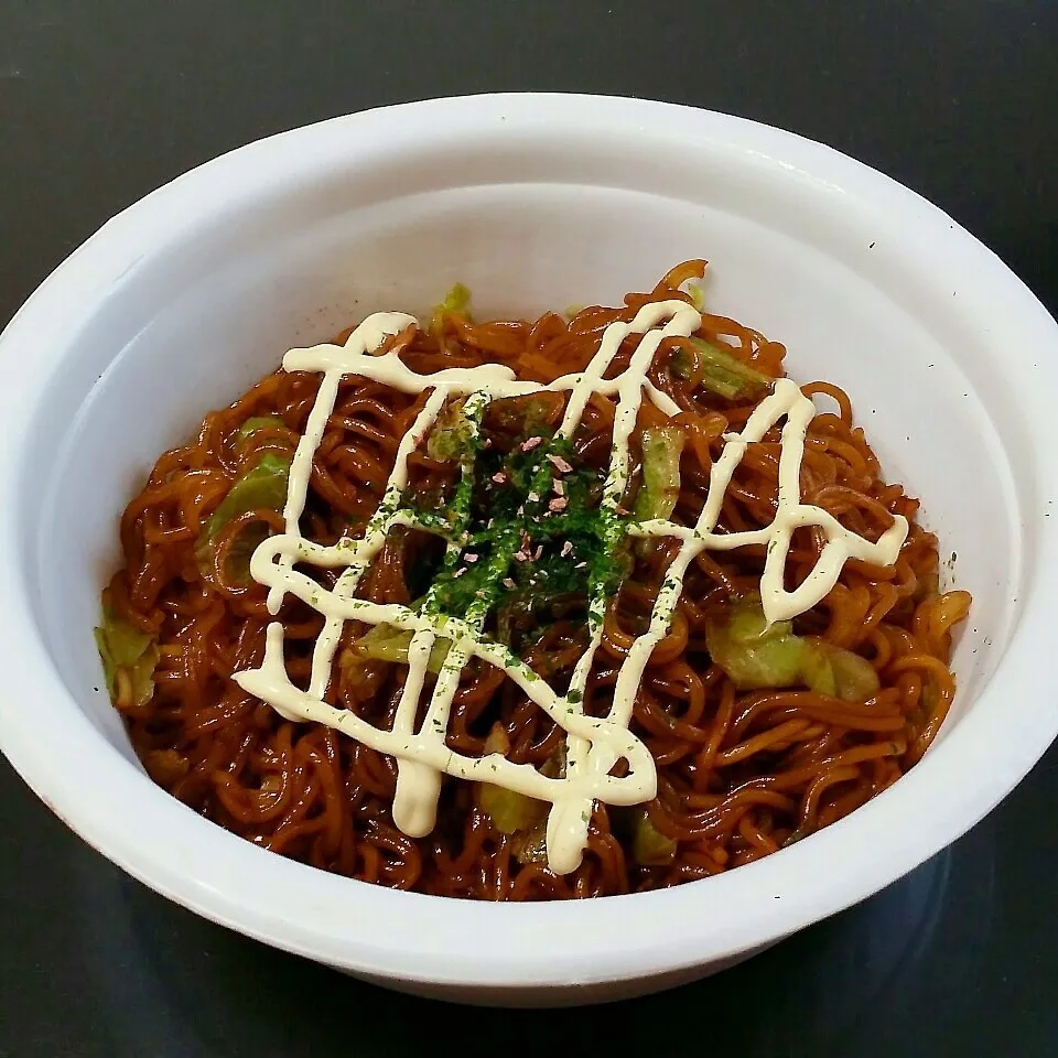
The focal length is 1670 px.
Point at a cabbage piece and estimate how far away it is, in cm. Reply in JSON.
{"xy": [785, 655], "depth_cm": 25.1}
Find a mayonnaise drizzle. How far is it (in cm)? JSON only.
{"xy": [466, 632], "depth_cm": 24.5}
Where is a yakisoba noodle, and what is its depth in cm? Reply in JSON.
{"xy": [535, 605], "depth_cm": 25.3}
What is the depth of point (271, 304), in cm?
29.6
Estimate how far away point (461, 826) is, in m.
0.251
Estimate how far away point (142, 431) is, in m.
0.282
